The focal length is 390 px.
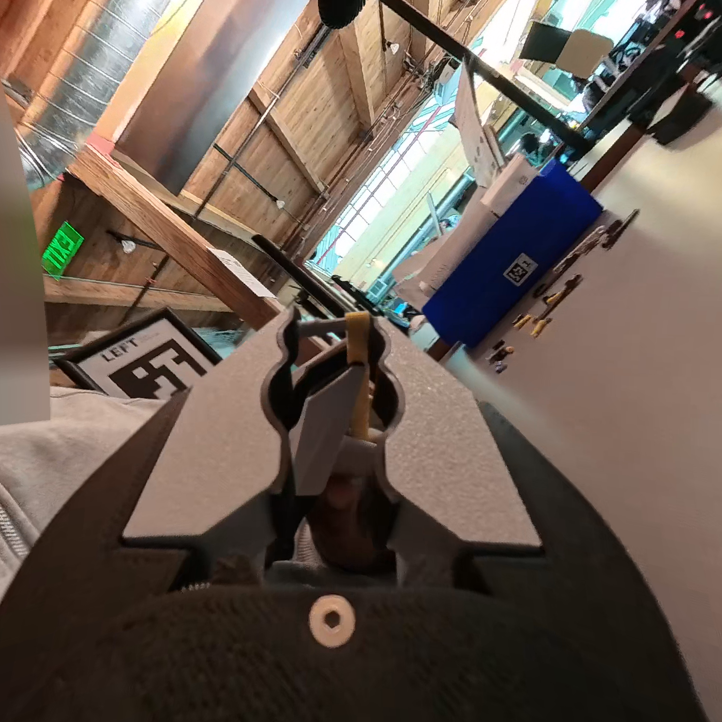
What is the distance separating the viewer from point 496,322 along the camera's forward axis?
2.018 ft

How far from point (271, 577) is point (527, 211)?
564mm

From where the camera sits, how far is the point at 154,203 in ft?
6.984

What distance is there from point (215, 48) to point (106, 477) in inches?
118.99

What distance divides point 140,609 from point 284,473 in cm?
3.0

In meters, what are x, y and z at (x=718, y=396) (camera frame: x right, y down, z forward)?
(0.138, 0.014, 0.163)

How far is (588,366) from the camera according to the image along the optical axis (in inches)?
10.67

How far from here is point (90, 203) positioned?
3.046 m

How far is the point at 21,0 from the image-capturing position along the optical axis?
6.196 feet

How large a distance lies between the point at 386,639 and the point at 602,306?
0.341 meters

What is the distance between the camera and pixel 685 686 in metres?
0.052

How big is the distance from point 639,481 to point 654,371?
0.071 m

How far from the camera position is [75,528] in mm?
62

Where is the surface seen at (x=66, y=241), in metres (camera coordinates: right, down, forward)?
(-2.304, -0.932, 2.858)

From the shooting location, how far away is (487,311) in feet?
2.005

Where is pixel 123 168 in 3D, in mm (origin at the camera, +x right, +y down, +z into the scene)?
(-1425, -1151, 2198)

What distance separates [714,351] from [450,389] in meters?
0.158

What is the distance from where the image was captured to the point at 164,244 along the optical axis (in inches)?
83.55
